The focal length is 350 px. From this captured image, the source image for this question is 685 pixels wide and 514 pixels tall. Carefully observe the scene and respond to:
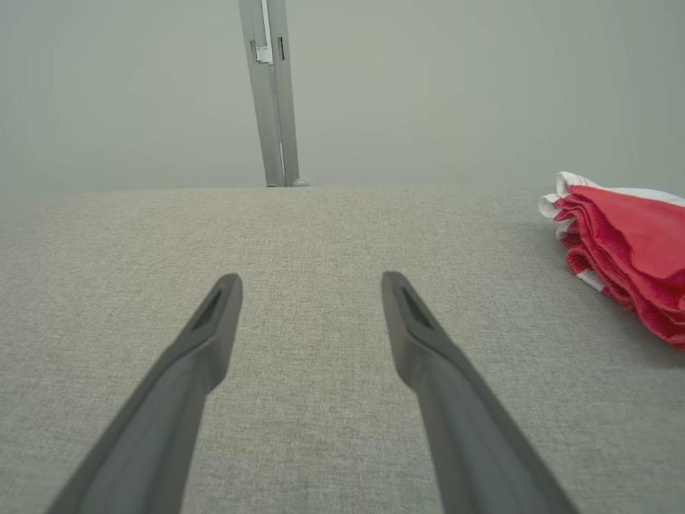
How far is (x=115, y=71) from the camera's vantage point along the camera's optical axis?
61.5 cm

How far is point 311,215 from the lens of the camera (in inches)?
14.08

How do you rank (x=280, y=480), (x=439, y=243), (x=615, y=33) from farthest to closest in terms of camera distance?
(x=615, y=33), (x=439, y=243), (x=280, y=480)

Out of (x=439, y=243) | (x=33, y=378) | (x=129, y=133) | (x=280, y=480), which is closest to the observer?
(x=280, y=480)

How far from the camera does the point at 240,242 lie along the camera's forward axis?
12.23 inches

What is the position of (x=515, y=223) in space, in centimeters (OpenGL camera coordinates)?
(15.9, 3.1, -34.6)

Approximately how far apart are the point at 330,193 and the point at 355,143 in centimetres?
33.0

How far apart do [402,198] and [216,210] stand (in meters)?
0.20

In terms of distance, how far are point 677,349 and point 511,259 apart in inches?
4.35

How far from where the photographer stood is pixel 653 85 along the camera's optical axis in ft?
2.07

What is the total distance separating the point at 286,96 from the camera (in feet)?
2.15

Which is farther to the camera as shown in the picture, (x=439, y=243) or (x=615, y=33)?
(x=615, y=33)

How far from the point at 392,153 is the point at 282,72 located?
26.2cm

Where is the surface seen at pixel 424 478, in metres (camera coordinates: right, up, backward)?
(0.038, -0.102, -0.167)

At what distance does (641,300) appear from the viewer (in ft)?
0.73

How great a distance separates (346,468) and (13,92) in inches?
37.28

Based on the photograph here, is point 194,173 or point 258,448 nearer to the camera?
point 258,448

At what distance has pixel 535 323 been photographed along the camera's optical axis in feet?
0.79

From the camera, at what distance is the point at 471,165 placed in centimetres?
72.9

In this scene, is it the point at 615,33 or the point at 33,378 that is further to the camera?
the point at 615,33

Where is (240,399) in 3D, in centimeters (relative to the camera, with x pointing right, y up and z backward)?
(-5.6, -7.9, -19.0)

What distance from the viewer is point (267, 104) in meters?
0.66

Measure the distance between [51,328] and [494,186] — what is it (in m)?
0.45
